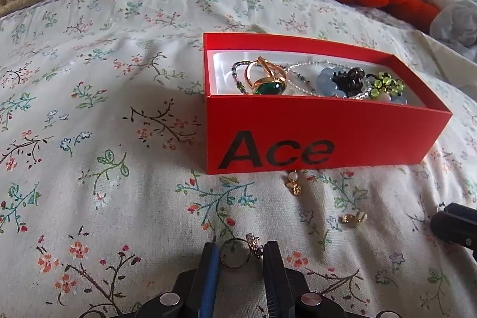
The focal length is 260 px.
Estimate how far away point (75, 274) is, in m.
0.101
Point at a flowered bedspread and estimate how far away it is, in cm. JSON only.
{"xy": [91, 200], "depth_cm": 12.8}
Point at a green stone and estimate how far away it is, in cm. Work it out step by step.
Position in the image: (269, 87)
Edge pixels: (257, 88), (285, 88)
Apparent span = 285 - 257 = 28 px
Real span: about 1.7 cm
Distance from the camera = focal length * real span / apparent span = 260 * 1.7 / 28 = 15.8 cm
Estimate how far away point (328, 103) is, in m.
0.127
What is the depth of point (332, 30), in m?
0.409
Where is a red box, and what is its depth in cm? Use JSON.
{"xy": [253, 133], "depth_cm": 13.8}
